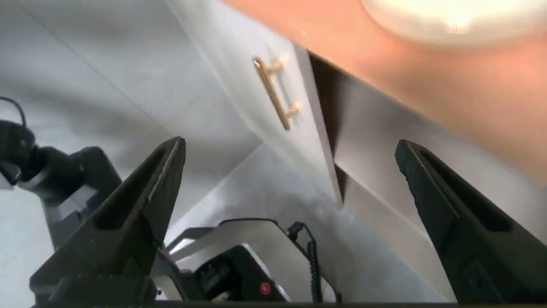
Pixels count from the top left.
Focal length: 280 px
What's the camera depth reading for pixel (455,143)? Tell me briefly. 0.458 m or so.
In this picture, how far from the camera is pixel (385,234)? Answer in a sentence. The depth is 0.823 m.
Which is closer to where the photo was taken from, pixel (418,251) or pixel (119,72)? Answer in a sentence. Pixel (119,72) is closer to the camera.
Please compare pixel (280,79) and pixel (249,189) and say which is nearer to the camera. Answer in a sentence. The closer one is pixel (280,79).
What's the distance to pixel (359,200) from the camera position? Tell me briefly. Somewhere near 0.893 m.
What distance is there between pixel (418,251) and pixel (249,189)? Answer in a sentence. The distance is about 0.590 m.
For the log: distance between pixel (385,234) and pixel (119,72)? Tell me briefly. Approximately 0.820 m.
